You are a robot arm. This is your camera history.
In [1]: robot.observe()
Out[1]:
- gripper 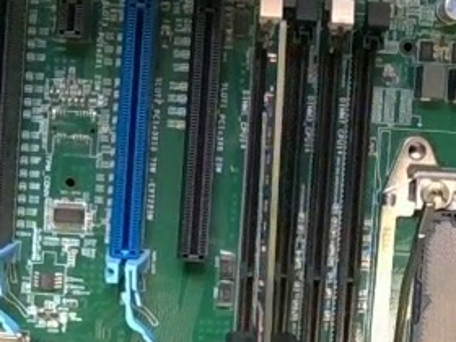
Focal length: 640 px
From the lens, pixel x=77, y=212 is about 20 cm away.
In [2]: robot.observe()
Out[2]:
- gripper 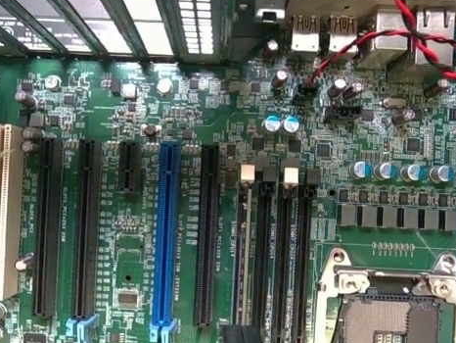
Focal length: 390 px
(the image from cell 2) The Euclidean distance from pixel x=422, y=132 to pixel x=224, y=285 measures 13 cm.
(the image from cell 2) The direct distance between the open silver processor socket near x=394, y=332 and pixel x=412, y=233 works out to 5 cm.
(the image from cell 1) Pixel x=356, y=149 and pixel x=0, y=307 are 12 cm apart.
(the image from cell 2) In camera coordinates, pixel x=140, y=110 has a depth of 20 cm.
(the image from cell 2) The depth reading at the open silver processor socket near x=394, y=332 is 19 cm.
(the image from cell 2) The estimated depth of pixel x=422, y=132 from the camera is 20 cm.
